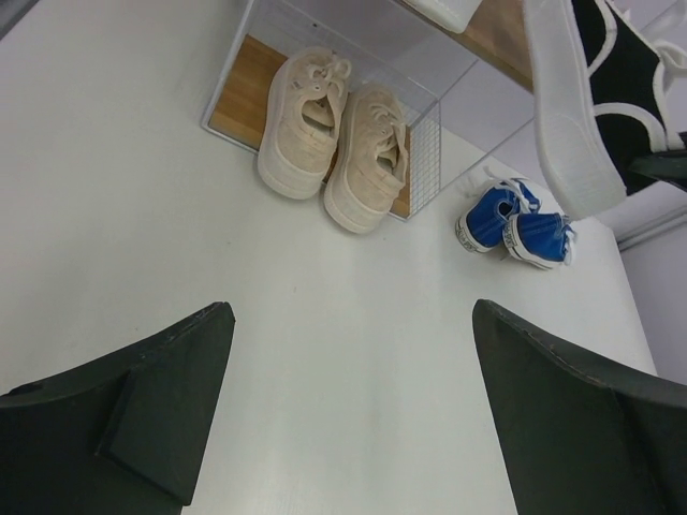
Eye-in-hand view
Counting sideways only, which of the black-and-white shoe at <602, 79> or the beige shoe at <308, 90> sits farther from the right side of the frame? the beige shoe
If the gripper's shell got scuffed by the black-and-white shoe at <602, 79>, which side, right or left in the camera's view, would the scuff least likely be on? left
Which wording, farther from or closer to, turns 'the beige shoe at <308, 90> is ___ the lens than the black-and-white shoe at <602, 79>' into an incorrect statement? closer to
